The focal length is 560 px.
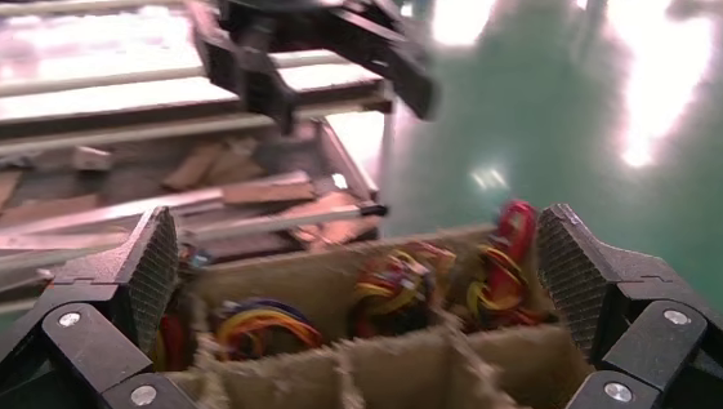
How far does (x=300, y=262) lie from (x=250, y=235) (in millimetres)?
989

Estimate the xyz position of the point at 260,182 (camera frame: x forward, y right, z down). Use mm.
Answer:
(1533, -279, -61)

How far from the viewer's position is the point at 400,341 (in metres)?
0.423

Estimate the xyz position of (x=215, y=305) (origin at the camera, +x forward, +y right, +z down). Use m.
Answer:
(0.445, -0.118, 0.081)

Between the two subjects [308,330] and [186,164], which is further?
[186,164]

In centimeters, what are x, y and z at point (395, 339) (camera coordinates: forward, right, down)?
(42.4, 2.4, 10.1)

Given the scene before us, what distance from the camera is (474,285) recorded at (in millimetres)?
495

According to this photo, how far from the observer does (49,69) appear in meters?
1.185

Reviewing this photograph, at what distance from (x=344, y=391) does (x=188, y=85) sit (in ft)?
2.890

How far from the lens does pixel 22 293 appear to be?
1.273 m

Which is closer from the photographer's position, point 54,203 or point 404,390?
point 404,390

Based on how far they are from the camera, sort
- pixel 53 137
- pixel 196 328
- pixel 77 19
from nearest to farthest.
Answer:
pixel 196 328 < pixel 53 137 < pixel 77 19

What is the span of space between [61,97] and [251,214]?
1.780 ft

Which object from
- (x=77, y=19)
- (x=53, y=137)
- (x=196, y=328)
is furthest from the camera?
(x=77, y=19)

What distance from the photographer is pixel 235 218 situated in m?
1.410

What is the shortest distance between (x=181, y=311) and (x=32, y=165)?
1.430m

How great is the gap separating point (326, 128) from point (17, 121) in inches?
39.03

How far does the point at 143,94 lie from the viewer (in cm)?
107.4

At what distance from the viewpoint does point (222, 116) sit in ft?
3.556

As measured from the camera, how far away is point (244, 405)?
0.405 m

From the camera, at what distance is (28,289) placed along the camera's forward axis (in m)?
1.277

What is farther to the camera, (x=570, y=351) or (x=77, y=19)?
(x=77, y=19)

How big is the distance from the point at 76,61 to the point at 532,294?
114.9 cm
